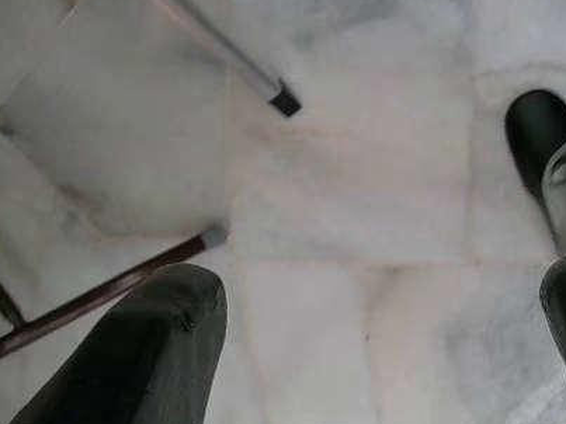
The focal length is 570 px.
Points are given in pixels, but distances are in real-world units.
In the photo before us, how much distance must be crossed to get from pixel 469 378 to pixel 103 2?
58.7 cm

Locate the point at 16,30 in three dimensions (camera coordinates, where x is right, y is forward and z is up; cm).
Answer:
(-30.4, 71.6, 20.8)

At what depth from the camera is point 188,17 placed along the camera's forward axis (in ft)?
1.730

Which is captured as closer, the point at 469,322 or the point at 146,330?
the point at 146,330

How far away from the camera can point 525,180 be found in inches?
22.02

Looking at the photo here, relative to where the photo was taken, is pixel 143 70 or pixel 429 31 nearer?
pixel 429 31

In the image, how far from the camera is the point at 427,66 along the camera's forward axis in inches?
22.95

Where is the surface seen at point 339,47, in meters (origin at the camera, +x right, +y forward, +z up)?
(0.060, 0.606, 0.171)

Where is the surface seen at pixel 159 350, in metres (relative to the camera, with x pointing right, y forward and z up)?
(-0.015, 0.070, -0.017)

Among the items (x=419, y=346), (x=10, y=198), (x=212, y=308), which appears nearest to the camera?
(x=212, y=308)

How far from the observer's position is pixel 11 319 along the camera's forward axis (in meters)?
0.597

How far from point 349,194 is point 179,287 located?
54.4 centimetres

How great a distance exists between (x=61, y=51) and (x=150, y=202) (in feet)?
0.653

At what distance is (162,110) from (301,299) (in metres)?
0.266

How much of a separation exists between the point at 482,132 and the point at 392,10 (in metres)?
0.155

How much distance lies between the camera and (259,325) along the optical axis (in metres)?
0.677

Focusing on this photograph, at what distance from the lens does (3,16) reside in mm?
719

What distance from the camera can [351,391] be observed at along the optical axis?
0.657 meters

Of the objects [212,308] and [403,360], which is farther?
[403,360]

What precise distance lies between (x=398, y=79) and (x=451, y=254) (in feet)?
0.638

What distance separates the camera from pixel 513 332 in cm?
59.3

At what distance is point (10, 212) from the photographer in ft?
2.475

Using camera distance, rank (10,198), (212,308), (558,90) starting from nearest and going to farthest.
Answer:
(212,308) → (558,90) → (10,198)
